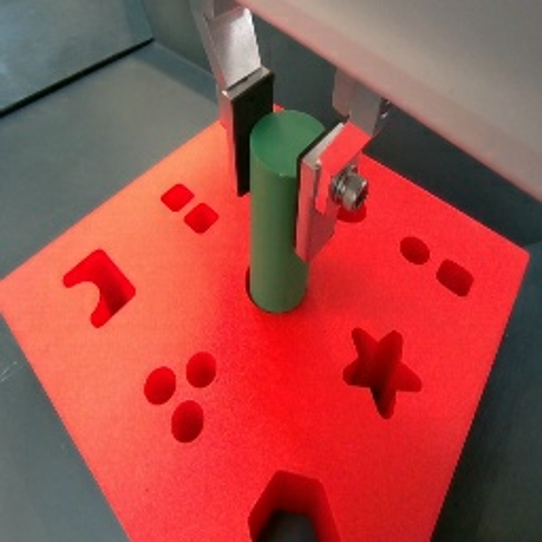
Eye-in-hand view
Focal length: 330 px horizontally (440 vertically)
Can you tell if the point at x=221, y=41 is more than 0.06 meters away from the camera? yes
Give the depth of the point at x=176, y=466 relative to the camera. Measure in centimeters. Looks like 14.0 centimeters.
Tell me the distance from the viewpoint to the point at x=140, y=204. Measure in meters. The depth is 0.223 meters.
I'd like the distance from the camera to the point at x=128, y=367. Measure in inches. It's about 6.4 inches away.
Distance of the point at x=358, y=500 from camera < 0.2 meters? yes
